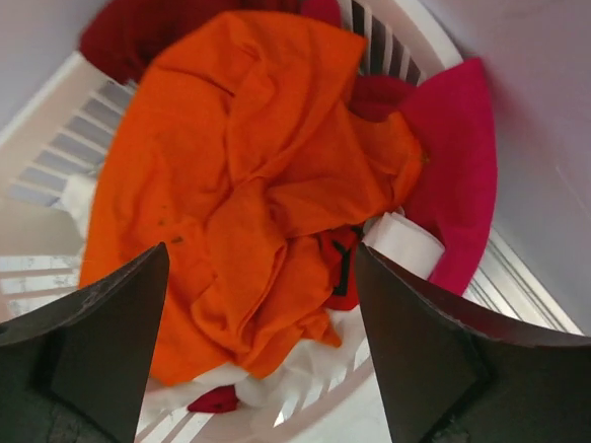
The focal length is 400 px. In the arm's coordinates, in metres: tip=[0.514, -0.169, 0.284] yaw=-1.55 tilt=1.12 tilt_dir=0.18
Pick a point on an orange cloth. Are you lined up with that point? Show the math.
Orange cloth: at (240, 154)
Going straight down, the gripper lands at: (314, 271)
Gap right in the picture ≈ -0.056 m
Gap up in the picture ≈ 0.089 m
Picture right, in the arm's axes = (cos(yaw), sin(yaw)) = (cos(-1.55), sin(-1.55)) = (0.021, -1.000)
Picture up, in the arm's axes = (-sin(yaw), cos(yaw)) = (1.000, 0.021)
Move = gap right × picture right + gap up × picture up = -0.056 × (0.021, -1.000) + 0.089 × (1.000, 0.021) = (0.088, 0.058) m
Goal = tip + move = (0.514, -0.169) + (0.088, 0.058) = (0.602, -0.111) m
Distance to move = √(0.088² + 0.058²) = 0.105 m
Lined up (within 0.02 m)? 0.105 ≥ 0.02, so no
